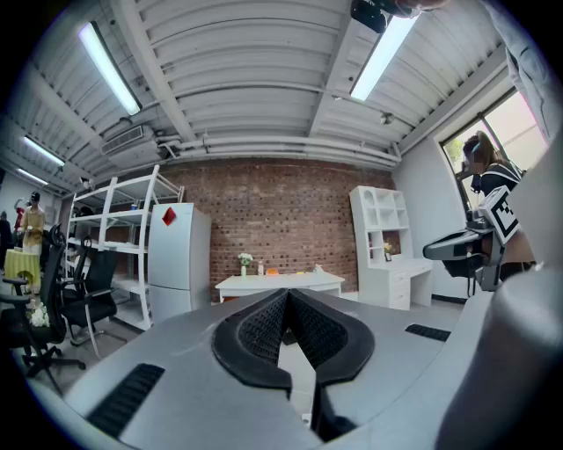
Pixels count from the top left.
Out of the desk at pixel (280, 284) and the spot at pixel (351, 128), which is closer in? The desk at pixel (280, 284).
For the spot at pixel (346, 141) and the spot at pixel (328, 104), how much farther from the camera is the first? Roughly is fine. About 79 cm.
need distance the desk at pixel (280, 284) to the spot at pixel (351, 128)
Roughly is fine. About 249 cm.
Measure how much further back the spot at pixel (336, 286) is relative to the spot at pixel (283, 293). Roughly is fine. About 106 cm.
What's the camera's distance to the spot at pixel (398, 152)? Roughly is fine. About 188 cm.
Could you work out the distance between the spot at pixel (185, 224) and the spot at pixel (346, 141)? Roughly is fine. About 268 cm.
